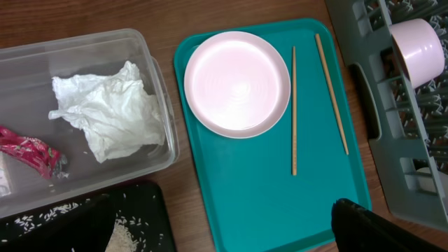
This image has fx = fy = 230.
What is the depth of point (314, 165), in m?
0.428
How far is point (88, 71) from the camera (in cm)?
35.9
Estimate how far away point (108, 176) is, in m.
0.357
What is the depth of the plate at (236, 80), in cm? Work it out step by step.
Actual size: about 18.6 cm
Edges: (237, 31), (237, 138)
Size in pixels = 138 - 31 = 107 px
Depth = focal length * actual size / size in pixels = 230 * 18.6 / 107 = 40.0 cm
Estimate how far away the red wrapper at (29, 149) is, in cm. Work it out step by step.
Actual size: about 3.9 cm
Edges: (22, 162), (36, 138)
Size in pixels = sqrt((36 - 22)^2 + (162 - 138)^2) = 28 px
Depth = focal length * actual size / size in pixels = 230 * 3.9 / 28 = 32.0 cm
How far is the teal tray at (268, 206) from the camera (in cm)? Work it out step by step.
Actual size: about 30.7 cm
Edges: (193, 155), (351, 119)
Size in pixels = sqrt((351 - 193)^2 + (155 - 119)^2) = 162 px
Depth = focal length * actual size / size in pixels = 230 * 30.7 / 162 = 43.6 cm
